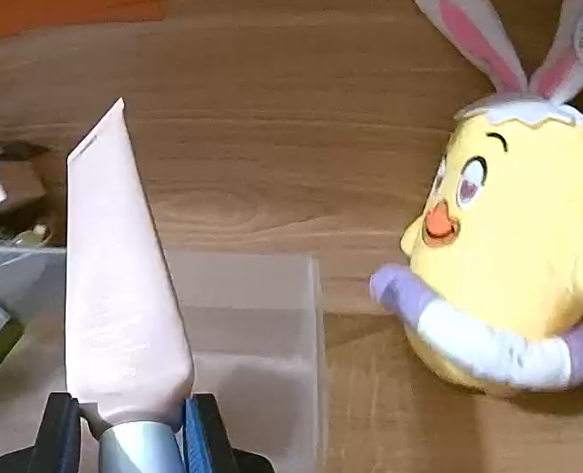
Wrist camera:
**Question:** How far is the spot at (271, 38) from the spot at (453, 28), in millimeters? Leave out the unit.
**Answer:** 130

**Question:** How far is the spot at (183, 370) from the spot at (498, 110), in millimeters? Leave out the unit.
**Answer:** 255

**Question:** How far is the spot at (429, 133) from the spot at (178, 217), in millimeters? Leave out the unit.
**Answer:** 213

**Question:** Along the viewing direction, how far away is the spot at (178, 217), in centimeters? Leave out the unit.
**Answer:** 43.1

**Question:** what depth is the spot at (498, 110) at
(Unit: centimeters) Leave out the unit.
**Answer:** 29.5

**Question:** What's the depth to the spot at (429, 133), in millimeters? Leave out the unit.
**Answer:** 395

